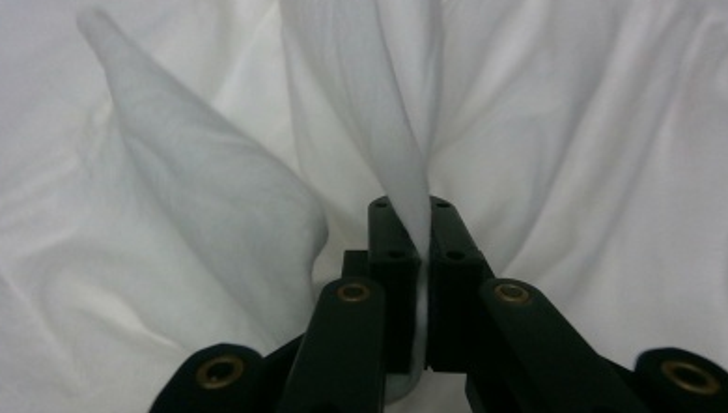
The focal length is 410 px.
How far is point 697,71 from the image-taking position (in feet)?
0.715

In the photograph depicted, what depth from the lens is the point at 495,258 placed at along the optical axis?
0.185 m

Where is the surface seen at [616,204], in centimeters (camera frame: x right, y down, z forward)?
(11.8, -0.1, 18.8)

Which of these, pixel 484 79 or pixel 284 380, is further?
pixel 484 79

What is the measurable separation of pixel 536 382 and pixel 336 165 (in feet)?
0.492

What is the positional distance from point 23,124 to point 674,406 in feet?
0.926

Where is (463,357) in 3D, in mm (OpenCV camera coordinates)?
(21, 31, 83)

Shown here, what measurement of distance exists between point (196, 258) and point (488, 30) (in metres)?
0.198

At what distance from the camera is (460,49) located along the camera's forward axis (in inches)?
8.92

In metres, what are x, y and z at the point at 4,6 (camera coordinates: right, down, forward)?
(-0.213, -0.119, 0.243)

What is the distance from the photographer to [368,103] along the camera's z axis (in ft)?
0.600

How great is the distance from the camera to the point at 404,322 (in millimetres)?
84

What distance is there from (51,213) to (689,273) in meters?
0.292

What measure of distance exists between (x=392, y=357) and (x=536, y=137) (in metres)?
0.159

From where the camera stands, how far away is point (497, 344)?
2.60 inches

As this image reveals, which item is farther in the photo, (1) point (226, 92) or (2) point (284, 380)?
(1) point (226, 92)

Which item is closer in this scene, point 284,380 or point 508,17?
point 284,380

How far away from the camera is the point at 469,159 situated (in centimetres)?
20.4

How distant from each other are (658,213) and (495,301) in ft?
0.515

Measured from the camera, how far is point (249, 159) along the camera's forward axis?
20.1 cm

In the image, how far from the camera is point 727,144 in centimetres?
19.5
